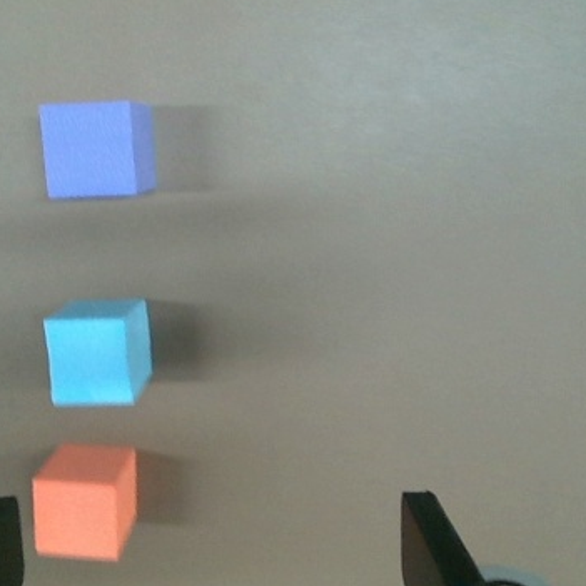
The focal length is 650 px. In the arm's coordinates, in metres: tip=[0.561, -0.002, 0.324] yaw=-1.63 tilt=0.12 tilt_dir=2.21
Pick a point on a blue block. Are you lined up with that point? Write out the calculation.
Blue block: at (95, 338)
Spot straight below the gripper: (275, 266)
Gap right in the image ≈ -0.119 m
Gap up in the image ≈ -0.039 m
Image right, in the arm's axes = (cos(yaw), sin(yaw)) = (cos(-1.63), sin(-1.63)) = (-0.059, -0.998)
Image up, in the arm's axes = (-sin(yaw), cos(yaw)) = (0.998, -0.059)
Move = gap right · image right + gap up · image up = -0.119 · (-0.059, -0.998) + (-0.039) · (0.998, -0.059) = (-0.032, 0.121) m
New position = tip + move = (0.561, -0.002) + (-0.032, 0.121) = (0.529, 0.119) m
Distance to move = √((-0.032)² + 0.121²) = 0.125 m
Lined up (within 0.02 m)? 0.125 ≥ 0.02, so no
